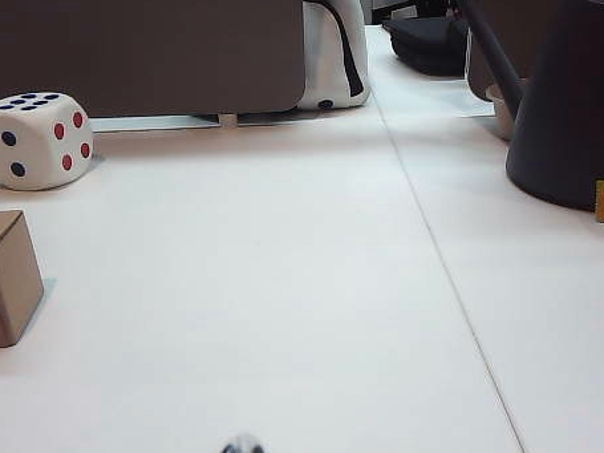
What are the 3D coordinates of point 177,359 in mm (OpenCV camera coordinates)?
(-76, 81, 371)

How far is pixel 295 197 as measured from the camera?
0.577 meters

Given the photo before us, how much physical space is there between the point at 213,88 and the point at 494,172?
35.2 cm

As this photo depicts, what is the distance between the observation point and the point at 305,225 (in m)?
0.525

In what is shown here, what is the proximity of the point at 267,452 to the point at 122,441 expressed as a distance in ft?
0.249

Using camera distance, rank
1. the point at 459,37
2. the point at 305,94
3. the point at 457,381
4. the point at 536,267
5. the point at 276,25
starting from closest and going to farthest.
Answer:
the point at 457,381
the point at 536,267
the point at 276,25
the point at 305,94
the point at 459,37

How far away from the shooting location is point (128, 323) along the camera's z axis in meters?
0.406

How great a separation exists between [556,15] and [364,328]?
325mm

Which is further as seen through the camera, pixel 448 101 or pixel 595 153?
pixel 448 101

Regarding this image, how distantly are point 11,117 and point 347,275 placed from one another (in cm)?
36.7

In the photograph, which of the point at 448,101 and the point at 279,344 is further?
the point at 448,101

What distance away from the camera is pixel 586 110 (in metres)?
0.501

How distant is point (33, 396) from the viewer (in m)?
0.347

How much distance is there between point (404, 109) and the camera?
820 millimetres

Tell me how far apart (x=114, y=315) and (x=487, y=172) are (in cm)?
39.3

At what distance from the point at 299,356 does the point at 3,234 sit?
0.203 m

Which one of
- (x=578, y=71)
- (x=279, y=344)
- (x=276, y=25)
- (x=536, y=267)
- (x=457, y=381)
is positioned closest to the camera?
(x=457, y=381)

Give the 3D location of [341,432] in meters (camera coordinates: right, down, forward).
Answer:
(0.021, 0.106, 0.315)

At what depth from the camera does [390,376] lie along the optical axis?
35.0 centimetres

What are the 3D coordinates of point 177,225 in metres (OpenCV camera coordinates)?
(-0.111, -0.001, 0.534)

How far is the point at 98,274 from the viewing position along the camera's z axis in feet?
1.523

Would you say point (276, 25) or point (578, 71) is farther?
point (276, 25)

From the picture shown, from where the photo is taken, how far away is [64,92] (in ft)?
2.446
